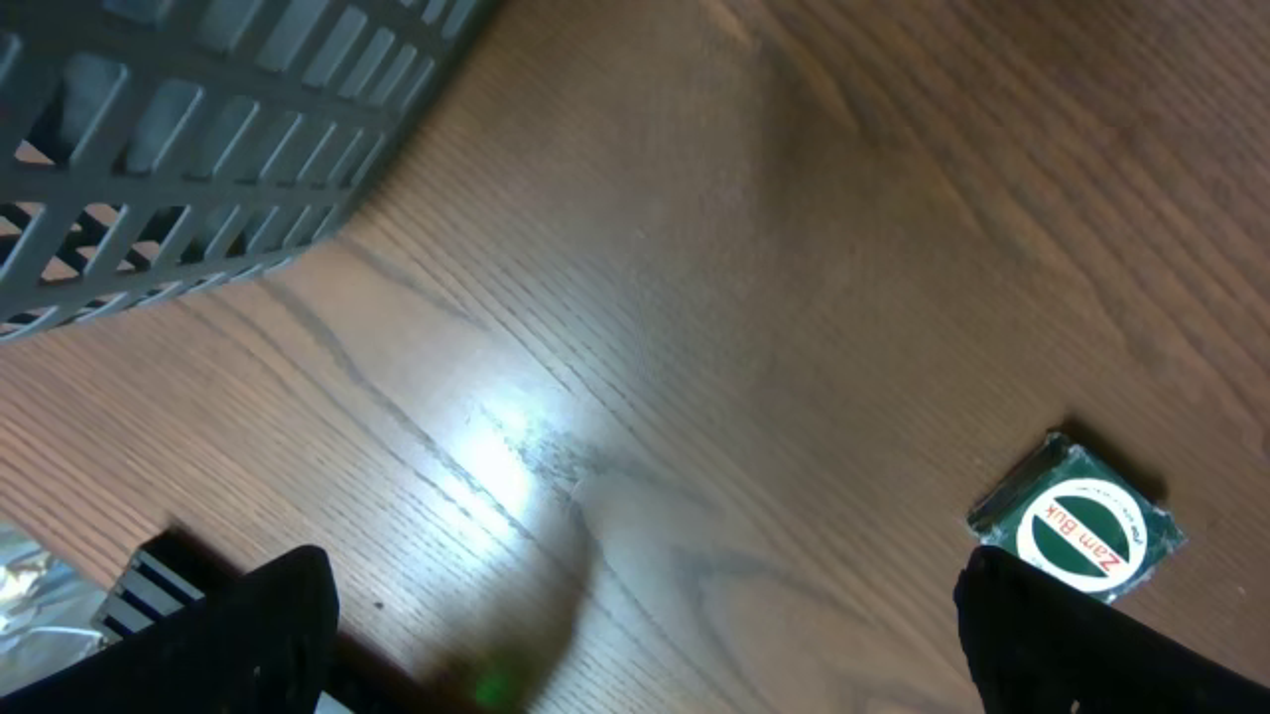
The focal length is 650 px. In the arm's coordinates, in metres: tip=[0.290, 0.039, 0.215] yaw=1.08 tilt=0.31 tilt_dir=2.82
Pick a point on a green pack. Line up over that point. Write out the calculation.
Green pack: pixel (1064, 514)
Spot straight below the gripper: (661, 359)
Offset right in the picture ≈ 0.184 m
Offset up in the picture ≈ -0.063 m
Picture right, in the arm's axes = (cos(yaw), sin(yaw)) = (cos(1.08), sin(1.08)) = (0.471, 0.882)
Picture up, in the arm's axes = (-sin(yaw), cos(yaw)) = (-0.882, 0.471)
Move = offset right · picture right + offset up · picture up = 0.184 · (0.471, 0.882) + (-0.063) · (-0.882, 0.471) = (0.142, 0.133) m
New position = tip + move = (0.290, 0.039) + (0.142, 0.133) = (0.432, 0.172) m
Length of the move = √(0.142² + 0.133²) = 0.195 m
Lined up before moving (within 0.02 m)? 0.195 ≥ 0.02, so no
